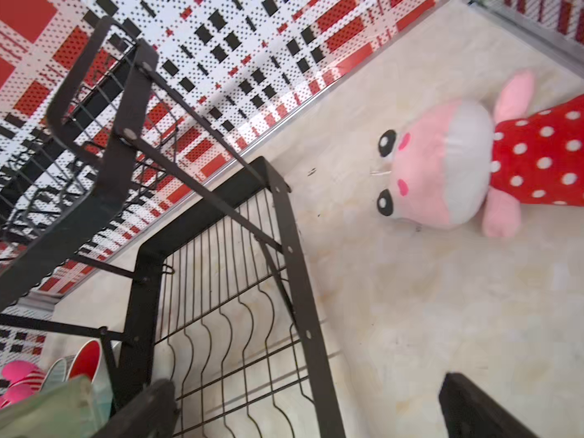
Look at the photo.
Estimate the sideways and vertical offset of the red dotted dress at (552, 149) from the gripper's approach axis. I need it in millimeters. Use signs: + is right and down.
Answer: [189, -52]
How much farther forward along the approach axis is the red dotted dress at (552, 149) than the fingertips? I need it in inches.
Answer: 6.3
